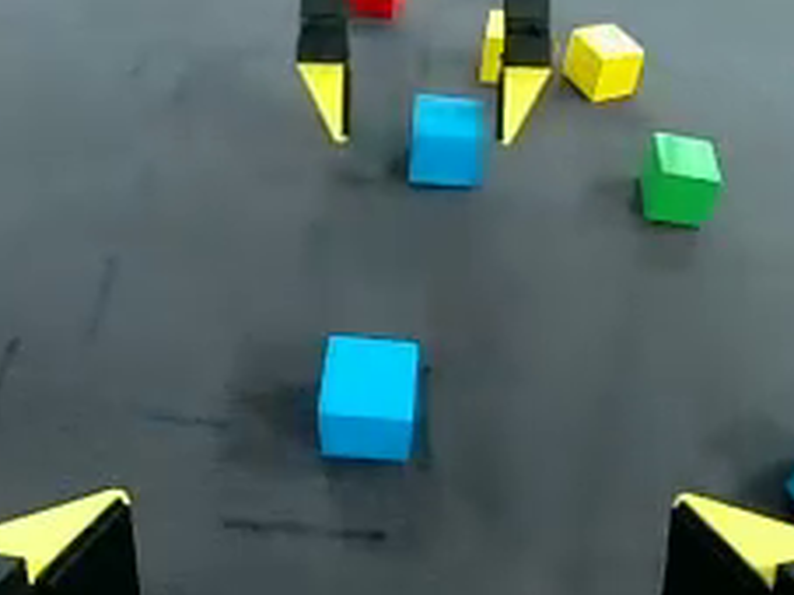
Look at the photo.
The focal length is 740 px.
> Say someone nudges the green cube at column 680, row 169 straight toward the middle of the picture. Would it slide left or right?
left
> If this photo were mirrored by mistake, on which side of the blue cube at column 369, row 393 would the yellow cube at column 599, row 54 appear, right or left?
left
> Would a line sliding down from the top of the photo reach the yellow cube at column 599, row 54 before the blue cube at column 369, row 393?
yes
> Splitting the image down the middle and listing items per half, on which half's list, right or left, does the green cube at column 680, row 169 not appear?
left
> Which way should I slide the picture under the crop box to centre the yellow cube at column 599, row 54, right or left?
left
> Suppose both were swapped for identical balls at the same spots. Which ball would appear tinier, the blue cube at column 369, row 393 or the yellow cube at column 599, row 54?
the yellow cube
